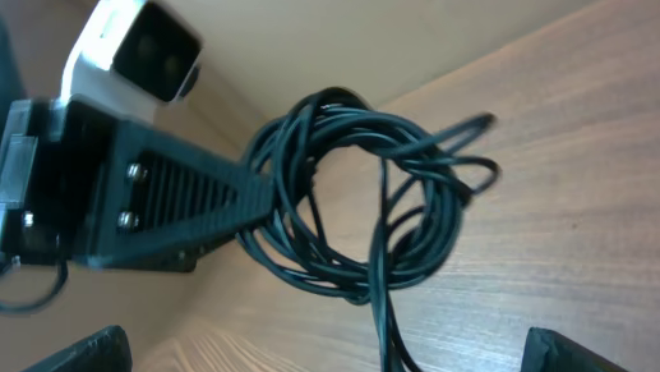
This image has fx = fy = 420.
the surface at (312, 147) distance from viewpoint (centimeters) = 17.0
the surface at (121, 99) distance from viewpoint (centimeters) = 19.6
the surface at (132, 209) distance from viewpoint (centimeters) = 17.1
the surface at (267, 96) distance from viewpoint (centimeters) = 100.5
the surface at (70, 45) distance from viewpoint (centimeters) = 89.8
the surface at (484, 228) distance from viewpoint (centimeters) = 36.0
